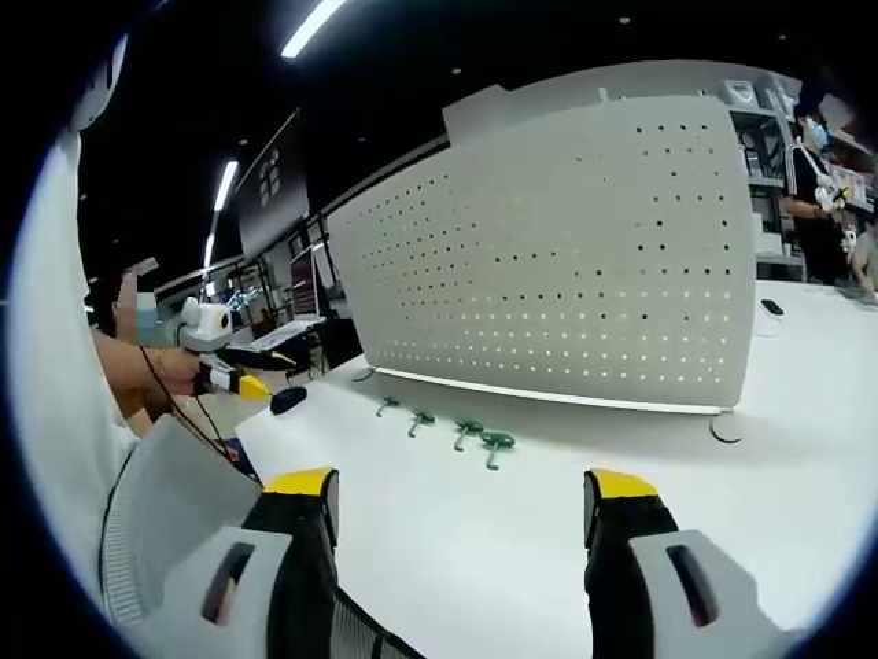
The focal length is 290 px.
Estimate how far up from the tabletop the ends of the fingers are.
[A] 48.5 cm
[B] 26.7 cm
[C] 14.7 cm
[C]
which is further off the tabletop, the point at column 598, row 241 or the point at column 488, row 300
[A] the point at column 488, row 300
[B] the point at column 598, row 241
[B]
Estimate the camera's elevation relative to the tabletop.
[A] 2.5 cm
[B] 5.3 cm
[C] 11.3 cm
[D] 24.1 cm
[D]
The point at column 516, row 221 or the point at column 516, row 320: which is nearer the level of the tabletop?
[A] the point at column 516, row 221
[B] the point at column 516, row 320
[B]
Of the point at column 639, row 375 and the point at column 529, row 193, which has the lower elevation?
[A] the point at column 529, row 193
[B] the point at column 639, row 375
[B]
